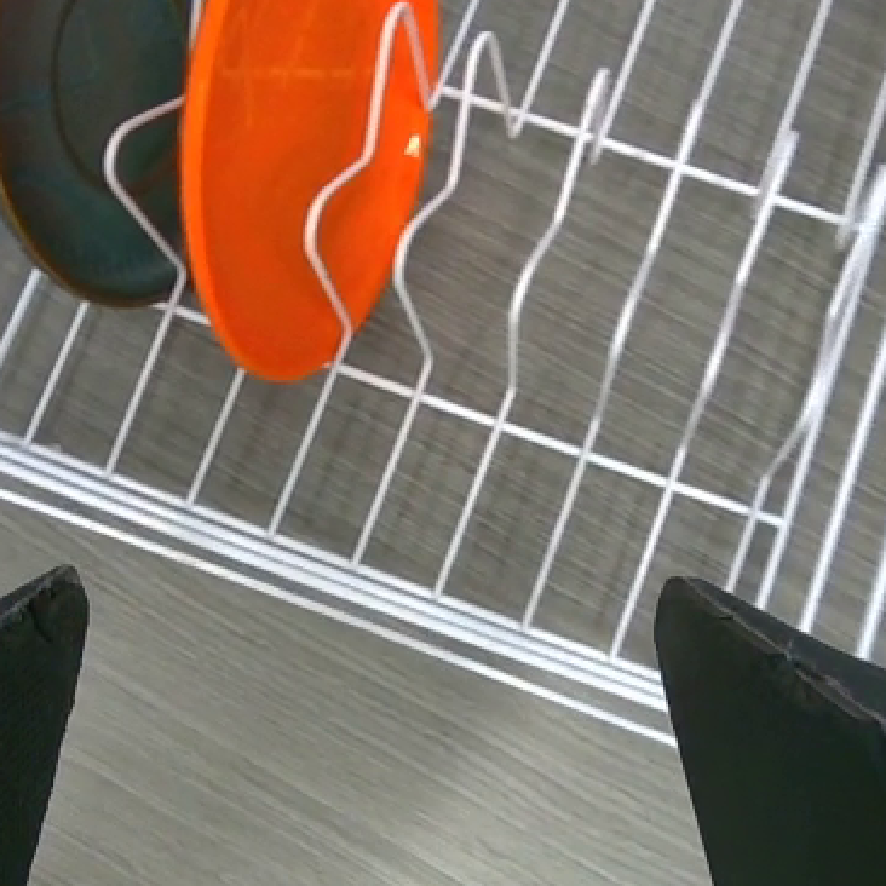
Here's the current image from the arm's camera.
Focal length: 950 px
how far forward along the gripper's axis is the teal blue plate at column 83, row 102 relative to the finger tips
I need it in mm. The approach depth from the fingertips to the teal blue plate at column 83, row 102 is about 180 mm.
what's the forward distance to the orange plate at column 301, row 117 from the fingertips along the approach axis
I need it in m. Along where the gripper points, the separation between its tips and the orange plate at column 301, row 117 is 0.175 m.
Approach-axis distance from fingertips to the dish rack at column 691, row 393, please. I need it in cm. Looking down the gripper's axis, the fingertips are behind the dish rack at column 691, row 393 by 16.3 cm.
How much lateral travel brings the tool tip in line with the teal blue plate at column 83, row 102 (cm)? In the left-right direction, the teal blue plate at column 83, row 102 is displaced from the claw by 8.8 cm left.
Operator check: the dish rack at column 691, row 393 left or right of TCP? With respect to the fingers, the dish rack at column 691, row 393 is located on the right.
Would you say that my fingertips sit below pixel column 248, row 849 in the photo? No.
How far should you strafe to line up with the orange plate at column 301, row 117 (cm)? Measured left/right from the fingertips, the orange plate at column 301, row 117 sits 2.4 cm left.
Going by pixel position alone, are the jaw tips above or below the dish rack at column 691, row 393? In the photo, the jaw tips are below the dish rack at column 691, row 393.
